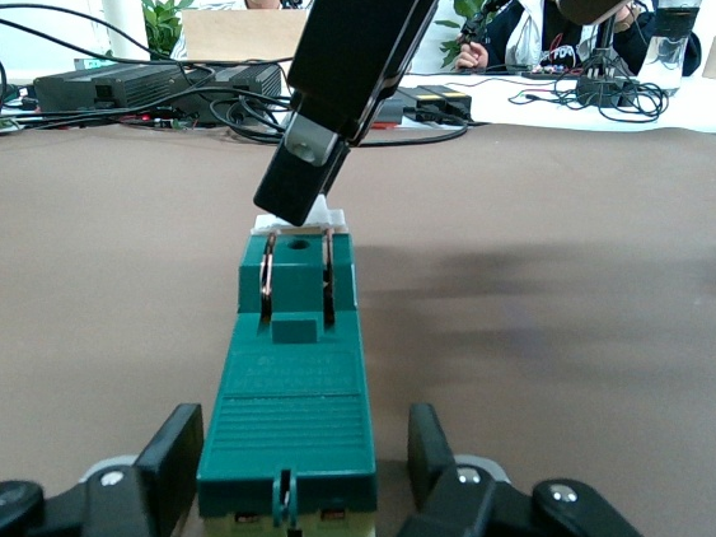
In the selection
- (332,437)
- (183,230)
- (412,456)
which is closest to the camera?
(332,437)

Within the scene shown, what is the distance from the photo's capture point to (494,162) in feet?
1.552

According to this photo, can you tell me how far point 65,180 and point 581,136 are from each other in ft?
1.779

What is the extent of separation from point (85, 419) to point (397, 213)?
0.784 feet

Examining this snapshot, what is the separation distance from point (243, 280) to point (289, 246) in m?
0.024

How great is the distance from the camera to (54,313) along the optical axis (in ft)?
0.759

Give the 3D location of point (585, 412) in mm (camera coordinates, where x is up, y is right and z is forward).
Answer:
(-52, 81, 178)

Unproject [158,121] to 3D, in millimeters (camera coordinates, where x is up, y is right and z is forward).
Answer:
(181, -245, 596)

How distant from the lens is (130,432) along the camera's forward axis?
0.166 meters

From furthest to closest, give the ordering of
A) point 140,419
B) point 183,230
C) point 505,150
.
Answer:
point 505,150 > point 183,230 > point 140,419

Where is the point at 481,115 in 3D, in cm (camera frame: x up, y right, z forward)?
(22.6, 18.2, 72.7)

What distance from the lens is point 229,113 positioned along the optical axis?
1.919 ft

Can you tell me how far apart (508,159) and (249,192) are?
254 millimetres

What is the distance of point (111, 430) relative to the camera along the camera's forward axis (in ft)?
0.548

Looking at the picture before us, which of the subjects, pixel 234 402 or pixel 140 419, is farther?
pixel 140 419

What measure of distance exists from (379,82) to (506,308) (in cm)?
13.0

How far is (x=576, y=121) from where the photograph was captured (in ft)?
2.263

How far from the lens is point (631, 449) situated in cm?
16.3

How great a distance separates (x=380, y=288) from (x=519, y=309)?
0.226 feet

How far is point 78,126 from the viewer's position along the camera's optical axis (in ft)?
1.966

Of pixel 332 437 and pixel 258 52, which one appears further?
pixel 258 52

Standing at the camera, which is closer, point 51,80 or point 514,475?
point 514,475

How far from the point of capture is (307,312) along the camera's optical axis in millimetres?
171
